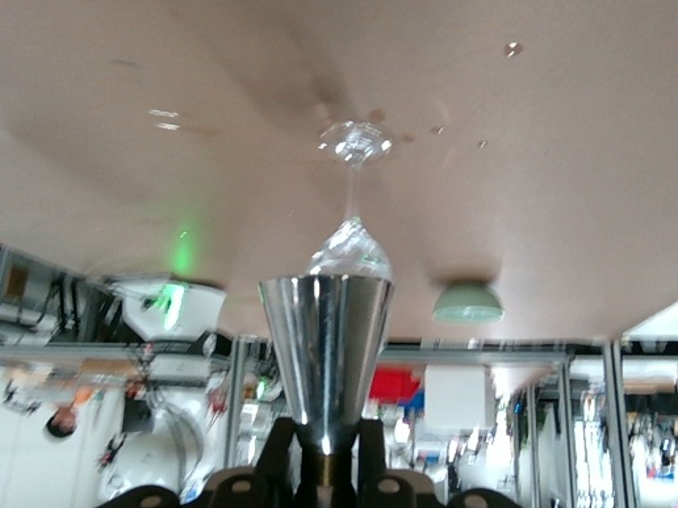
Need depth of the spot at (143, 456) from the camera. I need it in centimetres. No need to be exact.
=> 94
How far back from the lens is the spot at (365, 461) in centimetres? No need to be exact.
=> 13
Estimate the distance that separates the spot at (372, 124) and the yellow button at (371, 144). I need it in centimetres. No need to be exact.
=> Can't see any yellow button
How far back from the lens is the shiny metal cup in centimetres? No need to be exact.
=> 14
